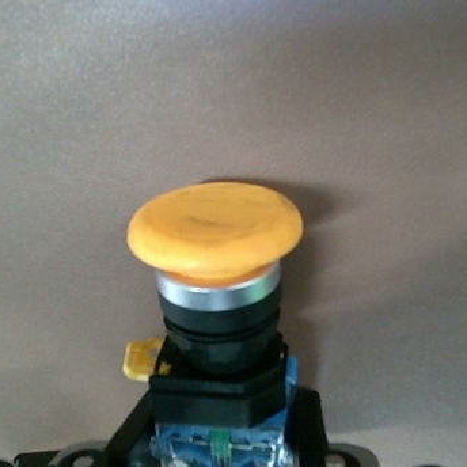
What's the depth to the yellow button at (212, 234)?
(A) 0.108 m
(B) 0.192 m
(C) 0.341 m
A
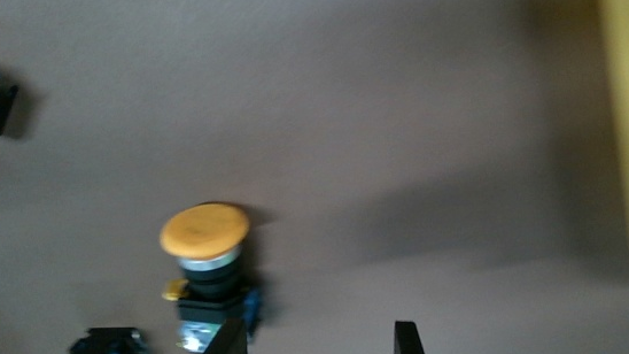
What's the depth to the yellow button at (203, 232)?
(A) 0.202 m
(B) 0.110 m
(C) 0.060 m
A
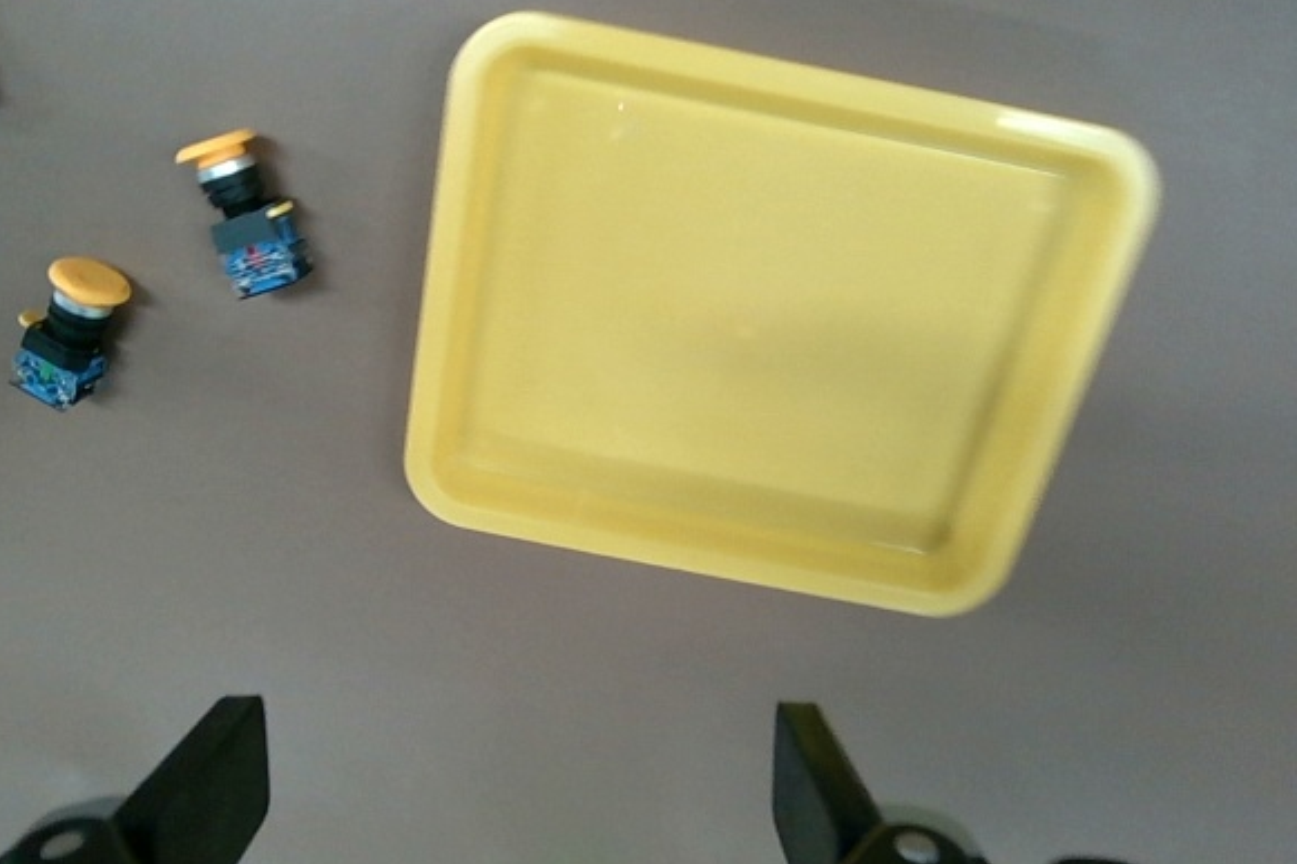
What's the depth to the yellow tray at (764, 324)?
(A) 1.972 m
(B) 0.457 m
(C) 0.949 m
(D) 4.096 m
B
